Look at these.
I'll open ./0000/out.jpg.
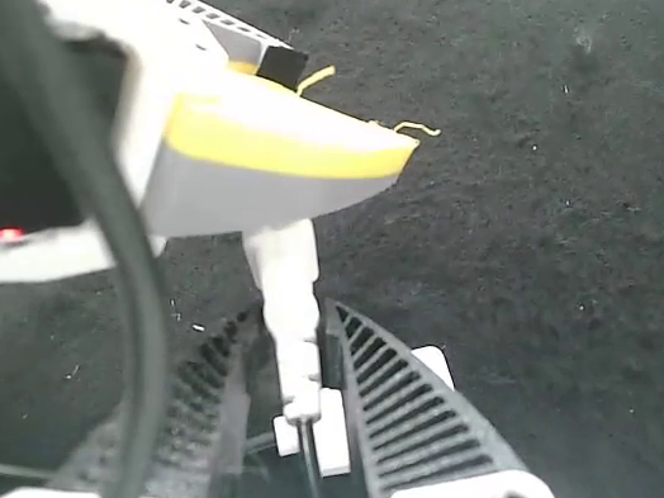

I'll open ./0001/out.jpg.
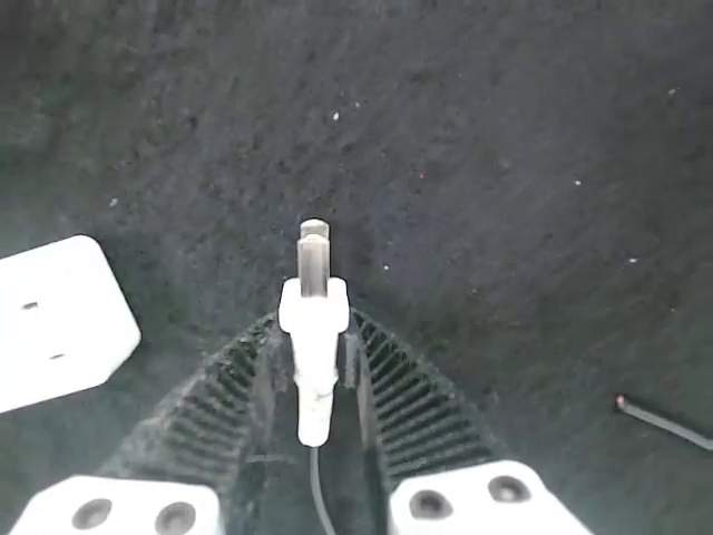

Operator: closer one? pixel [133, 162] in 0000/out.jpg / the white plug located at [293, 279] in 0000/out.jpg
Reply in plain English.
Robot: The closer one is pixel [133, 162] in 0000/out.jpg.
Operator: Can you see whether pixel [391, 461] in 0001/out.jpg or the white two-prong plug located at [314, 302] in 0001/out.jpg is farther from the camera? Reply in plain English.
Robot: The white two-prong plug located at [314, 302] in 0001/out.jpg is further.
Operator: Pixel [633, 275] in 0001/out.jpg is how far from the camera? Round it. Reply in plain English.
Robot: Estimated at 12 centimeters.
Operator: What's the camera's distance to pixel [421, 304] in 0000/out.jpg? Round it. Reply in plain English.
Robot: Somewhere near 21 centimeters.
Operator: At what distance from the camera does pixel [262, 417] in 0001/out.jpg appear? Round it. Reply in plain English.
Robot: The camera is 10 centimeters from pixel [262, 417] in 0001/out.jpg.
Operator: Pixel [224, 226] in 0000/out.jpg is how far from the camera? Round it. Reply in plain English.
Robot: About 10 centimeters from the camera.
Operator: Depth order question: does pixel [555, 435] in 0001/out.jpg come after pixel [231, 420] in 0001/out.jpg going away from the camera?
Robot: Yes
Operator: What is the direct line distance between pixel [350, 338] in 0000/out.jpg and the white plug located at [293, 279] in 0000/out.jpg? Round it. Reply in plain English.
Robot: About 2 centimeters.
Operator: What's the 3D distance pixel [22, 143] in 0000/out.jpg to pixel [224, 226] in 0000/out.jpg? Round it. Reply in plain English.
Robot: It's about 3 centimeters.
